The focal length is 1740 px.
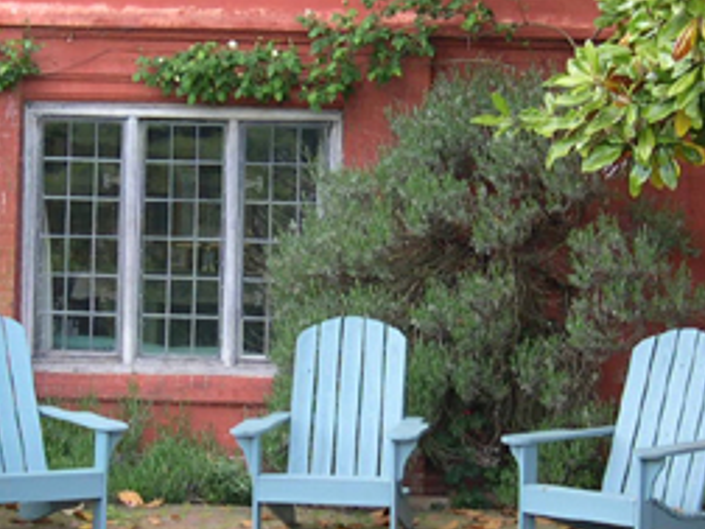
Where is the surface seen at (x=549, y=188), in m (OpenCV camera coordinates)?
(1.05, -0.40, 9.27)

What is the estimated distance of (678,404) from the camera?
26.7ft

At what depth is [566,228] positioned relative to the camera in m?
9.60

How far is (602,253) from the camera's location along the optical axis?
9.12m

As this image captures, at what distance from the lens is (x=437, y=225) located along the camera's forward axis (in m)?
9.32

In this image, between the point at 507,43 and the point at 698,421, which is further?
the point at 507,43

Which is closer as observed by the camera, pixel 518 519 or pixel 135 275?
pixel 518 519

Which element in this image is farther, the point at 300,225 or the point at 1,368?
the point at 300,225

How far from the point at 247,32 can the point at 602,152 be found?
12.8 ft

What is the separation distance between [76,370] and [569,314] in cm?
290

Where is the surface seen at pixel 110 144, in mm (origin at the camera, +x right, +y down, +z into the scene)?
(-1426, -708, 10289)

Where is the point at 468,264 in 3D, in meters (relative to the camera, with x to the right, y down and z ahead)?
(0.63, 0.00, 9.46)

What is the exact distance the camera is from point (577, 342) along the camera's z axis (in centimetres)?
916

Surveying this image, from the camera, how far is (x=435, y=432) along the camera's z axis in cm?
945

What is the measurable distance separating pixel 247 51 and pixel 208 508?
2633 millimetres

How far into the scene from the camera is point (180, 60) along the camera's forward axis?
9905 millimetres

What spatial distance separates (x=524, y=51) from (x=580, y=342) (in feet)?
6.30

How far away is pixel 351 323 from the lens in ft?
27.8

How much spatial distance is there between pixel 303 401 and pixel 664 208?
266 cm

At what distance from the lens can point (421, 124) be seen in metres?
9.44

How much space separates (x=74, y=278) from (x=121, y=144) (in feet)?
2.75
